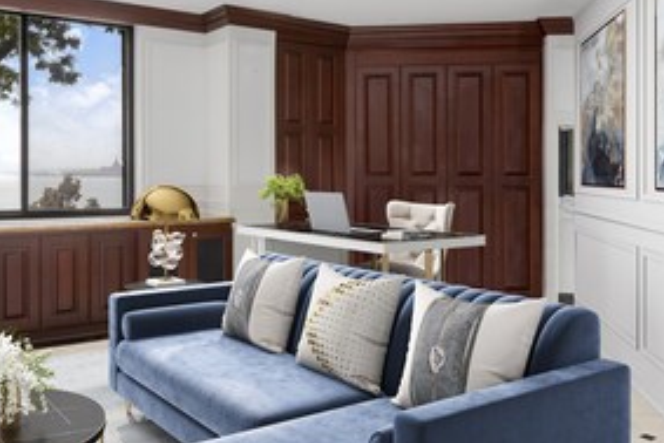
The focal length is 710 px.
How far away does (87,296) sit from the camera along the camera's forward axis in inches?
217

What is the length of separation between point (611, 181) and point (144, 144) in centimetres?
381

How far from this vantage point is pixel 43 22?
5688mm

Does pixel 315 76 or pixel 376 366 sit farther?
pixel 315 76

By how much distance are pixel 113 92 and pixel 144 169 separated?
74cm

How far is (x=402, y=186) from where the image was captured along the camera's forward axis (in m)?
7.27

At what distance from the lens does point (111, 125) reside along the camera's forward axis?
6113 millimetres

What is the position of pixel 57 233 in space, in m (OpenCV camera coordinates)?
(-2.12, 0.08, 5.33)

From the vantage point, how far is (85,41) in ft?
19.4

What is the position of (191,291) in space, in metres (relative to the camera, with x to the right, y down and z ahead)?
(-0.82, 0.40, 4.07)

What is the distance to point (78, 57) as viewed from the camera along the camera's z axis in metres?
5.90

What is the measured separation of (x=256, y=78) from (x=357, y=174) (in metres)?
1.54

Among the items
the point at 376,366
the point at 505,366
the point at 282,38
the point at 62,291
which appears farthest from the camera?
the point at 282,38

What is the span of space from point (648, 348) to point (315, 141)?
12.0ft

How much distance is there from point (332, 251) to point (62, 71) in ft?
9.07

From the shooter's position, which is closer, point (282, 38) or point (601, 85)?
point (601, 85)

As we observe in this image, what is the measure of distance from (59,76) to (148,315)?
119 inches

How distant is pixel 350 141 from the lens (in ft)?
23.7

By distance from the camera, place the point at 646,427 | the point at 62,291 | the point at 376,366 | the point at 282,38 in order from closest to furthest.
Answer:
the point at 376,366 < the point at 646,427 < the point at 62,291 < the point at 282,38

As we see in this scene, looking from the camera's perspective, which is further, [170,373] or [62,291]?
[62,291]

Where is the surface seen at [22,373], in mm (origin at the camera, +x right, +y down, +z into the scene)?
(-1138, 553, 2559)

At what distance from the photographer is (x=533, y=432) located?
7.31 feet

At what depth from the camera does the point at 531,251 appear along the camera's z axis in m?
7.18
